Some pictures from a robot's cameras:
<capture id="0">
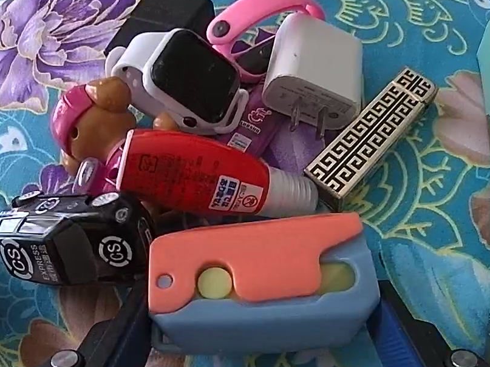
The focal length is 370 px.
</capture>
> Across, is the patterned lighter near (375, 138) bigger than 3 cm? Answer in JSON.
{"result": false}
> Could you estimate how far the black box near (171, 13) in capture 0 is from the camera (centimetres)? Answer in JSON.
{"result_cm": 17.4}
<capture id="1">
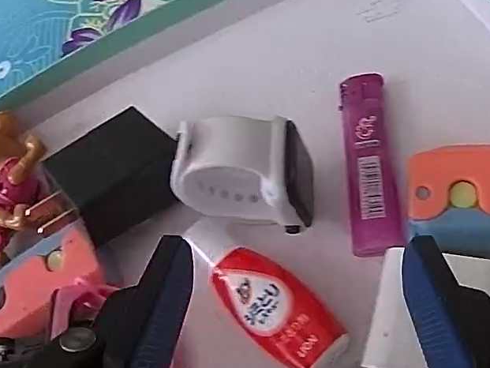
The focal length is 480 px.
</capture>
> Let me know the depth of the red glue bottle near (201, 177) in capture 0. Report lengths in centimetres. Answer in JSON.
{"result_cm": 12.5}
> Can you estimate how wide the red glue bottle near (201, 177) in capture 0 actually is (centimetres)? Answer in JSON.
{"result_cm": 2.5}
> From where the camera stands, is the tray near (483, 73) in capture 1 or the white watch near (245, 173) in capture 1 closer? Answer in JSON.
{"result": "white watch"}
